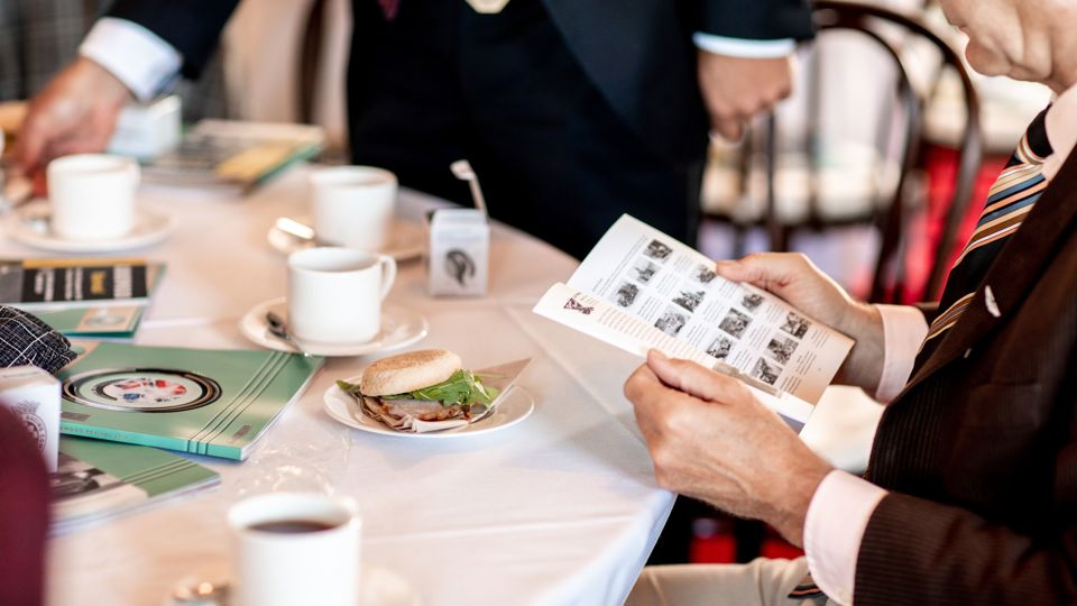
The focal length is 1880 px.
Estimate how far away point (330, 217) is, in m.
1.81
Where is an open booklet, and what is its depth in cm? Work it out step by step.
Pixel: (698, 318)
Edge pixels: (579, 268), (832, 374)
Size in the image = sqrt((832 - 579)**2 + (374 - 268)**2) = 274 px
Physical size ~ 21.8 cm
Distance = focal length * physical size / size in the image = 1880 * 21.8 / 274 = 149.6 cm
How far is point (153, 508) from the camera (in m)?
1.26
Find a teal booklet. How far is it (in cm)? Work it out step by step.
Pixel: (181, 395)
Edge pixels: (64, 397), (304, 388)
Size in the image = sqrt((304 - 64)**2 + (397 - 388)**2) = 240 px
Physical size ~ 18.0 cm
Distance = focal length * physical size / size in the image = 1880 * 18.0 / 240 = 141.0 cm
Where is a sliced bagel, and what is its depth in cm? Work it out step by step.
Pixel: (408, 372)
Edge pixels: (359, 384), (459, 359)
Size in the image = sqrt((459 - 359)**2 + (384 - 359)**2) = 103 px
Physical size ~ 7.6 cm
Distance = focal length * physical size / size in the image = 1880 * 7.6 / 103 = 138.7 cm
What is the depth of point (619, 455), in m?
1.38
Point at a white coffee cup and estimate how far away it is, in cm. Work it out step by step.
Pixel: (338, 294)
Edge pixels: (288, 313), (395, 271)
Size in the image = sqrt((395 - 288)**2 + (313 - 271)**2) = 115 px
Physical size ~ 9.4 cm
Distance = focal length * physical size / size in the image = 1880 * 9.4 / 115 = 153.7 cm
